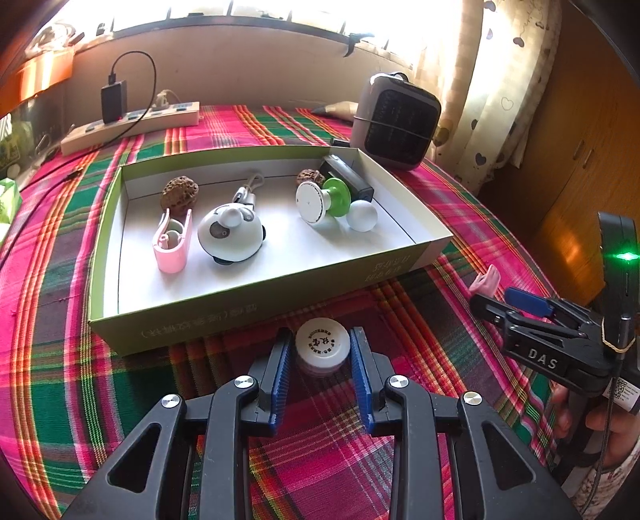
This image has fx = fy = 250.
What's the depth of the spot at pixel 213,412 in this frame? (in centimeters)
Roughly 6.2 centimeters

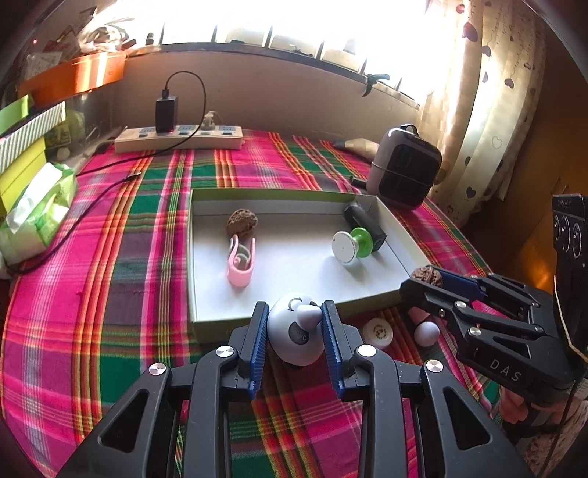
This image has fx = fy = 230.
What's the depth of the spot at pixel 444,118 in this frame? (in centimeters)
Roughly 43.5 centimeters

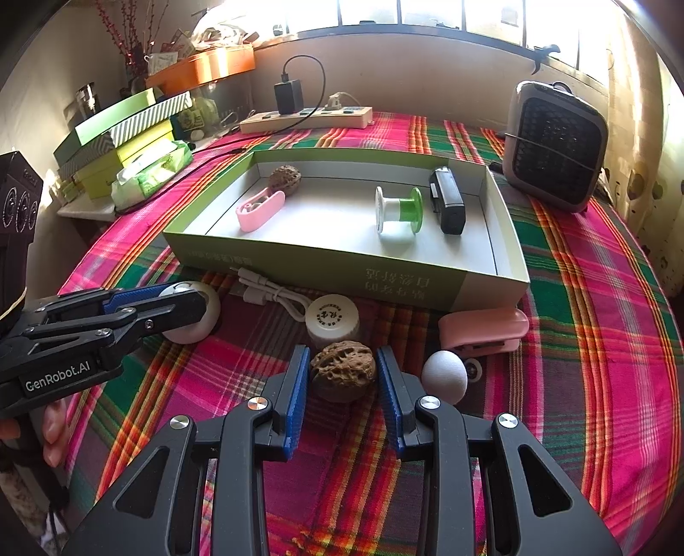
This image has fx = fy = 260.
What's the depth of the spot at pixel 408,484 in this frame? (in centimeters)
Roughly 8.9 centimeters

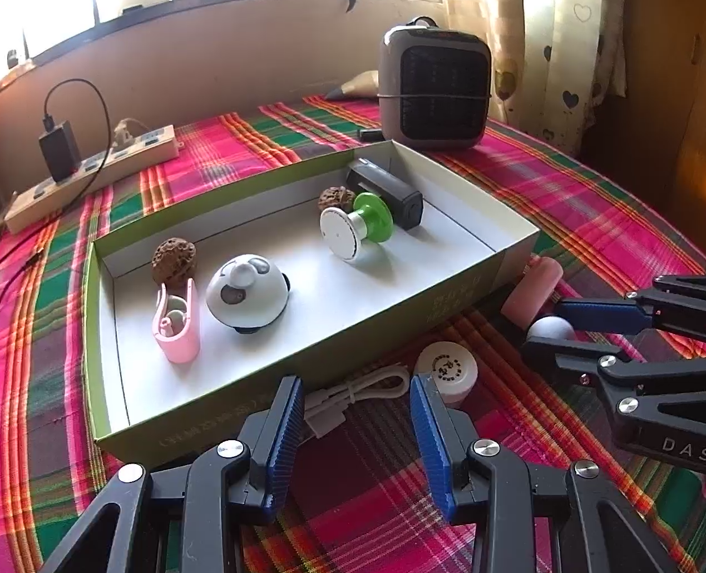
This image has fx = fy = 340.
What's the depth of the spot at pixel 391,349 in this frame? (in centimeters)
Roughly 15.8 centimeters

